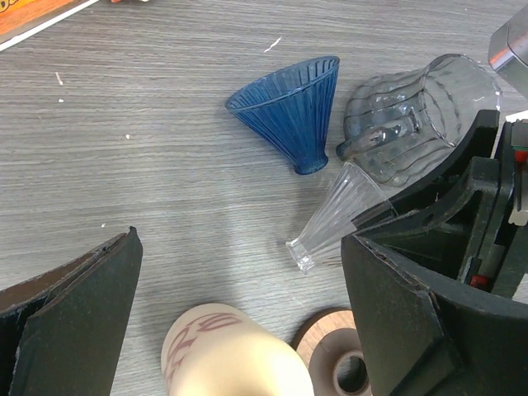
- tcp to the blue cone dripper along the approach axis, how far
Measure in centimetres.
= 13.7
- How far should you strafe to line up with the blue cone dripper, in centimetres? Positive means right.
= 2.6
